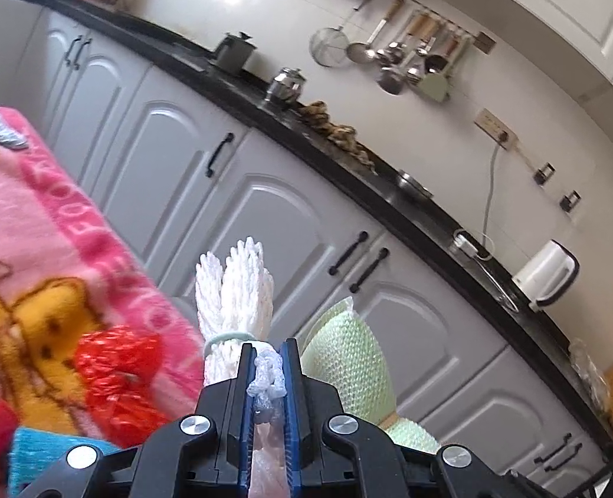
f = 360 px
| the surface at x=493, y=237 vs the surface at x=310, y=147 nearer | The surface at x=310, y=147. |
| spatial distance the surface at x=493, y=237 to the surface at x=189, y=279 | 105.1 centimetres. |
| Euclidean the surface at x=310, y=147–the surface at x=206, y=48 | 103.7 centimetres. |
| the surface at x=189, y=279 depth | 98.8 centimetres. |
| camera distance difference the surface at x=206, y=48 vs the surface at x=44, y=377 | 120.4 centimetres. |
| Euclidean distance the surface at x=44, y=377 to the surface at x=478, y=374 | 84.9 centimetres. |
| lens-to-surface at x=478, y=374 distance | 76.3 centimetres. |
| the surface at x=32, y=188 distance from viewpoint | 37.6 centimetres. |
